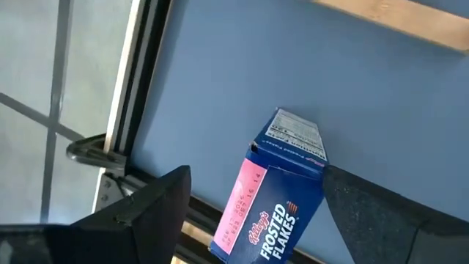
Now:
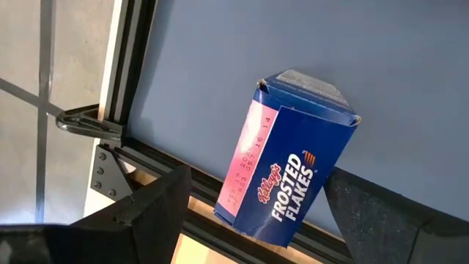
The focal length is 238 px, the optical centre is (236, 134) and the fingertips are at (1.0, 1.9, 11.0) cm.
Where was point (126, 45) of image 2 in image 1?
[133, 77]
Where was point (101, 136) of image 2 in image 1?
[106, 166]
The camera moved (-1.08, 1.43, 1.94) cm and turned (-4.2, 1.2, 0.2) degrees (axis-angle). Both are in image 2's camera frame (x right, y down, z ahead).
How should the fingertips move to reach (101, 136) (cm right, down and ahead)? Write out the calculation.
Same point in image 1: (106, 166)
Lens distortion: small
With the camera's turn undone = (106, 166) rotated by (4.2, -1.2, -0.2) degrees = (101, 149)
Parallax in y = 149 − 136 = 13 px
Pixels from centre = 149 − 134 = 15 px
Depth = (focal length × move down − pixels from centre × move ahead) / parallax = (238 × 1.43 − 15 × 1.94) / 13 = (340.34 − 29.1) / 13 = 311.24 / 13 = 23.9 cm
Right of the camera = (x − centre x) × depth / focal length = (101 − 236) × 23.9 / 238 = -13.6 cm
Down from the camera = (y − centre y) × depth / focal length = (136 − 134) × 23.9 / 238 = 0.2 cm
From the fingertips = (right, down, depth) − fingertips = (-13.6, 0.2, 23.9) − (1.0, 1.9, 11.0) = (-14.6, -1.7, 12.9) cm
Would closing now pinch that exact spot? no
